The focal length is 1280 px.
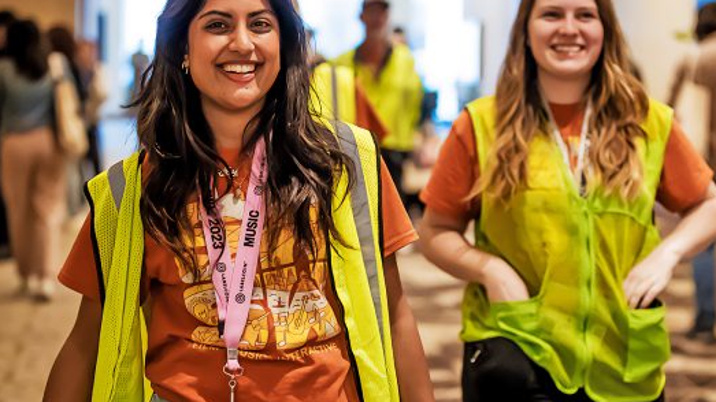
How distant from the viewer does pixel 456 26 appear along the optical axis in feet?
53.4

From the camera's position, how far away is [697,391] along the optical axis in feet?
17.9

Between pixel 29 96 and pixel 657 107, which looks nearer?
pixel 657 107

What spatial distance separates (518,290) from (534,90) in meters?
0.49

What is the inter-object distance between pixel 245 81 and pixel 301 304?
37 cm

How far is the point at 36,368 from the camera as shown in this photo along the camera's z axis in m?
6.00

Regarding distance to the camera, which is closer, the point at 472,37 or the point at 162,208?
the point at 162,208

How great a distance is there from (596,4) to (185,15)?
1.15m

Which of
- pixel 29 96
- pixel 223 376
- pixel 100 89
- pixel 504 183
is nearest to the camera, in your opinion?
pixel 223 376

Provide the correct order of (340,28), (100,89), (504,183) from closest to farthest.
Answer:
1. (504,183)
2. (100,89)
3. (340,28)

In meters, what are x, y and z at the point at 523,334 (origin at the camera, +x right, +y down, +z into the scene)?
(0.35, 0.28, 2.73)

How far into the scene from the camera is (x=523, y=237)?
2787 mm

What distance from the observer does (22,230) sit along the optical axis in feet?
25.8

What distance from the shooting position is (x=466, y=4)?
56.4 ft

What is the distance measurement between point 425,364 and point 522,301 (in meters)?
0.58

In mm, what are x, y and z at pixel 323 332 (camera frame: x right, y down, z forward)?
(-54, 210, 2041)

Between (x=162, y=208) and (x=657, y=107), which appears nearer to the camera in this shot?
(x=162, y=208)

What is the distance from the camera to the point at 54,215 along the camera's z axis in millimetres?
7881

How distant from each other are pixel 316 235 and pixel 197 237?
0.19 metres

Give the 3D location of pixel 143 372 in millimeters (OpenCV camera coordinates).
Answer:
(-356, 285, 2127)

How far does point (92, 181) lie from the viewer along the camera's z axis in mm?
2096

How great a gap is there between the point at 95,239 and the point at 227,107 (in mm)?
304

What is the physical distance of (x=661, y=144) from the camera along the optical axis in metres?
2.84
